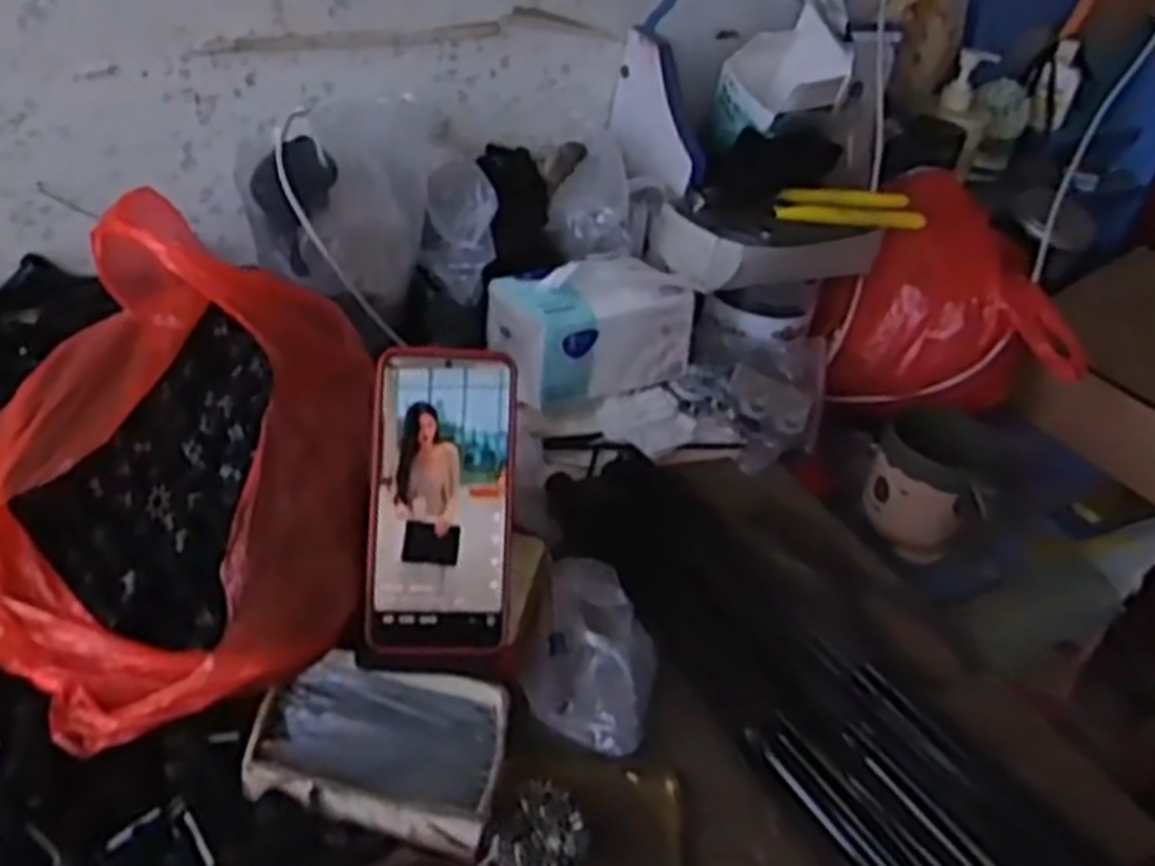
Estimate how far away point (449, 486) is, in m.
0.572
